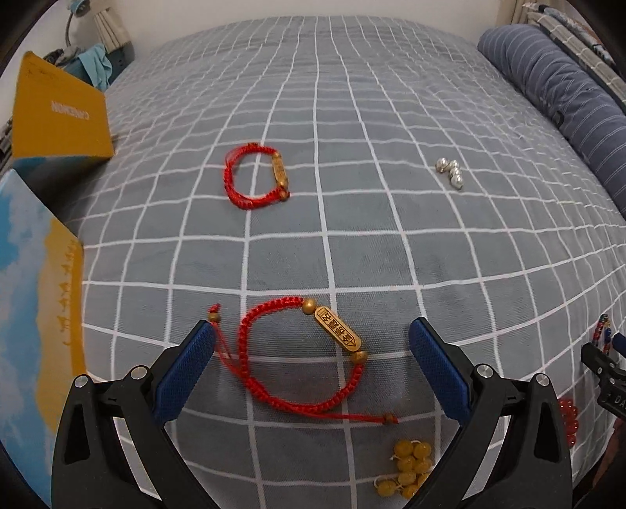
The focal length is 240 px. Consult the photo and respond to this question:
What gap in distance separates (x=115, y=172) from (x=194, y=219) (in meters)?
0.182

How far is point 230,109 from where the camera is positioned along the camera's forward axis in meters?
0.253

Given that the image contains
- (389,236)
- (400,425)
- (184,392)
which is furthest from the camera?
(389,236)

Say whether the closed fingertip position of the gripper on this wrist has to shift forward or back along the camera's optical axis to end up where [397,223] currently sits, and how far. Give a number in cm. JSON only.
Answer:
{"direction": "forward", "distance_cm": 1.9}

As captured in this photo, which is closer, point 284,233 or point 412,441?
point 412,441

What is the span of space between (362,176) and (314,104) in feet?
0.484

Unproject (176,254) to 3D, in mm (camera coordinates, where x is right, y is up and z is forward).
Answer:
(-91, 2, 143)

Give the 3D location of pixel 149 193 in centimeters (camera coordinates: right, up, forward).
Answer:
(-14.6, 5.7, 17.5)

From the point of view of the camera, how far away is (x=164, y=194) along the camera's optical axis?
0.566 feet

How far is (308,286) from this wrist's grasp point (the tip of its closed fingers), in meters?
0.019

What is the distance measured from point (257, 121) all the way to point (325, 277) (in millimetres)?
194

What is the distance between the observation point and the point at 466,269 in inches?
5.16

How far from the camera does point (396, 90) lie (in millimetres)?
285

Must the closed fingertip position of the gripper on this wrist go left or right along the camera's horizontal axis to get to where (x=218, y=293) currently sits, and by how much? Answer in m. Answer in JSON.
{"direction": "left", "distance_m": 0.053}

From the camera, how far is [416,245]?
14.1 cm

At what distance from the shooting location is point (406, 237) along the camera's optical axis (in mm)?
144

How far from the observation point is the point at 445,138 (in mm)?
211

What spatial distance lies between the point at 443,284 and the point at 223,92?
39.2 cm

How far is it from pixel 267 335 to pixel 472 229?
0.507 feet

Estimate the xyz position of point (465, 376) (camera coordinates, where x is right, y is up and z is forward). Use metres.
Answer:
(0.052, -0.041, 0.062)

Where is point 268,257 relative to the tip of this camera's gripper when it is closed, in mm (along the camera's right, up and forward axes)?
(-25, 35, 11)

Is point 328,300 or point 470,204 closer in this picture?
point 328,300

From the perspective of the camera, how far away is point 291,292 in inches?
5.15

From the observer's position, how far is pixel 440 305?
122mm

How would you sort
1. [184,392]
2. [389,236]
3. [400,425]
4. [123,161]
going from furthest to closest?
[123,161] > [389,236] > [400,425] > [184,392]

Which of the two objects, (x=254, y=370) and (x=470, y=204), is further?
(x=470, y=204)

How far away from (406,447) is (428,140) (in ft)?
0.847
